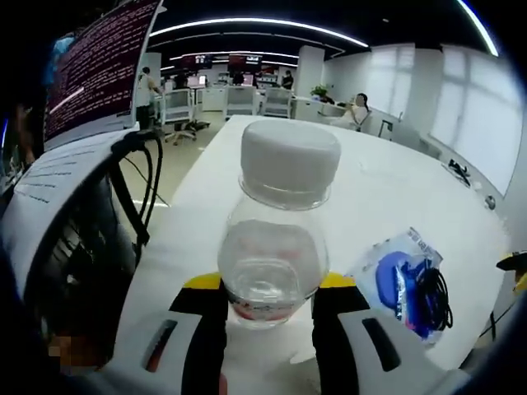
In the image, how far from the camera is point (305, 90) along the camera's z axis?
4.99 meters

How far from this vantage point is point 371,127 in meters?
2.77

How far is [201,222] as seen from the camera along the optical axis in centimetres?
25.1

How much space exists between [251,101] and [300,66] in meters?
3.89

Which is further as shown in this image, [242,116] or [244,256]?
[242,116]

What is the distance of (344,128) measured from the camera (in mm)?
2636

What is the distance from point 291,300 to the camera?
7.0 cm

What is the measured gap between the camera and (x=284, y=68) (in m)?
4.96

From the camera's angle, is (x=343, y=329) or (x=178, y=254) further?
(x=178, y=254)

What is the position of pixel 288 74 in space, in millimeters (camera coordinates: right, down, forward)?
(656, -4416, 5108)

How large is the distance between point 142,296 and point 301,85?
6.28 meters

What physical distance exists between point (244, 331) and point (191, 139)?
10.195ft

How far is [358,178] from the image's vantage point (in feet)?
1.40

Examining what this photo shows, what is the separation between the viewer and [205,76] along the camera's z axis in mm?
2633

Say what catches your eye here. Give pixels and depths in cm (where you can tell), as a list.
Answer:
- large monitor (94, 69)
- clear plastic bottle (274, 247)
- packet (407, 283): 15.7 cm

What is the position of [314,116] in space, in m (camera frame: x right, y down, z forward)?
(0.836, -1.493, 2.892)

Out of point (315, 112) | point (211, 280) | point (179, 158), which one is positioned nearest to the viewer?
point (211, 280)

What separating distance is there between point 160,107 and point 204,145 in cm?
105.0
